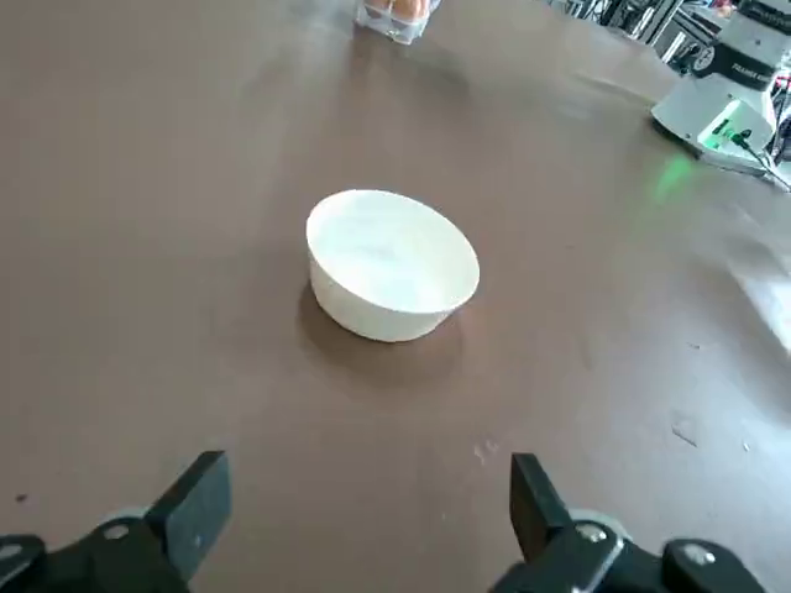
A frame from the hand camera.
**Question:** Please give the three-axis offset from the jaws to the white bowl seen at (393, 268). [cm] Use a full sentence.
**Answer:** To touch the white bowl seen at (393, 268), the robot must shift its gripper 0.2 centimetres right, 5.0 centimetres up and 21.0 centimetres forward.

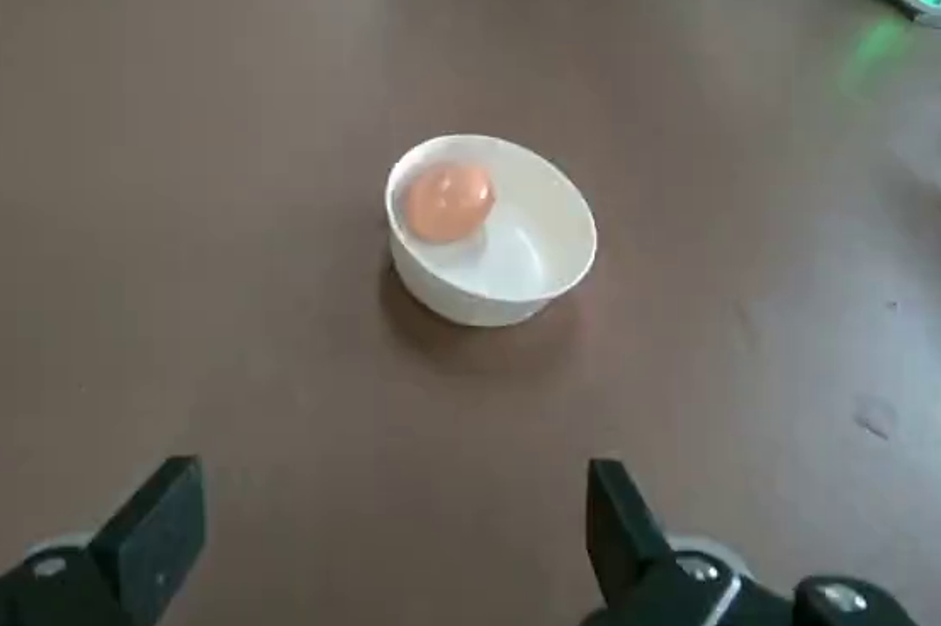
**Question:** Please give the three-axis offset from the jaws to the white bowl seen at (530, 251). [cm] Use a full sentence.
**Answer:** To touch the white bowl seen at (530, 251), the robot must shift its gripper 6.2 centimetres right, 2.1 centimetres up and 24.8 centimetres forward.

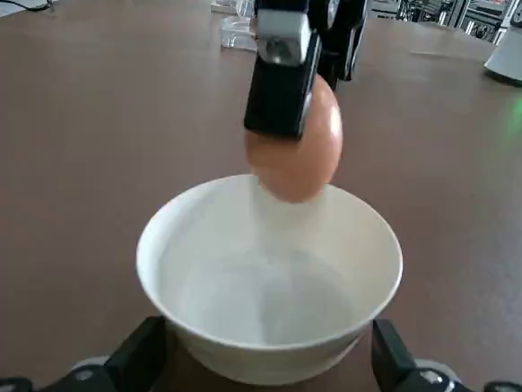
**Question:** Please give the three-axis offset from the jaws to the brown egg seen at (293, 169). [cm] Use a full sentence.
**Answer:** To touch the brown egg seen at (293, 169), the robot must shift its gripper 1.0 centimetres right, 6.8 centimetres up and 1.3 centimetres forward.

